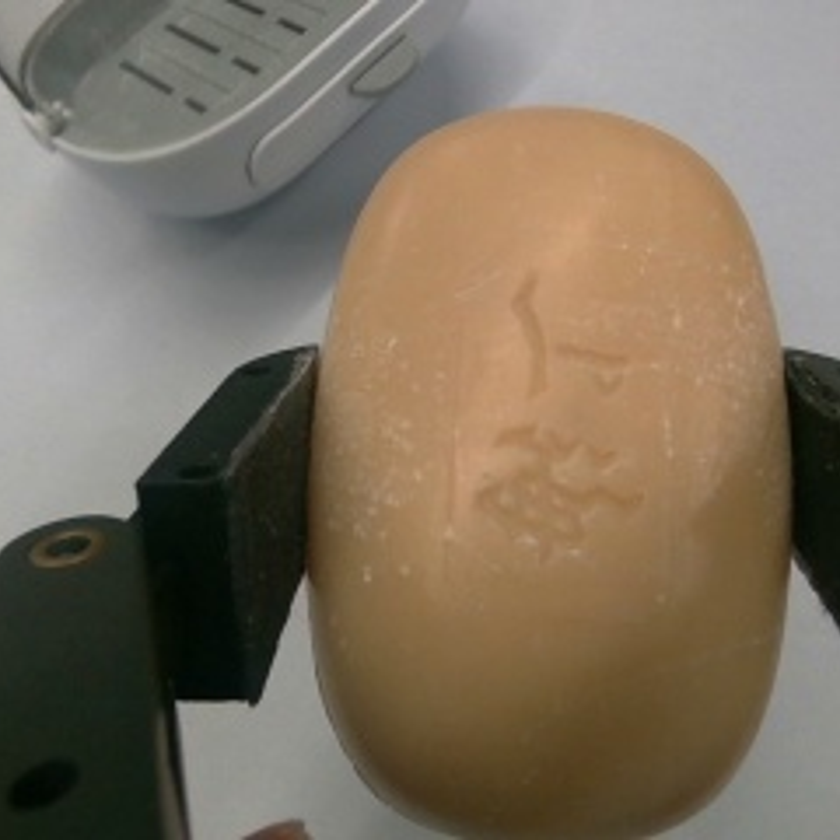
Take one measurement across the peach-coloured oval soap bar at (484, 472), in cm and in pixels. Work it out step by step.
Real size ≈ 5.4 cm
Edges: (313, 472), (785, 472)
Apparent size = 785 - 313 = 472 px
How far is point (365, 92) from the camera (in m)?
0.193
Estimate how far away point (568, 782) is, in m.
0.076
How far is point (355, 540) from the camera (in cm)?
8.1
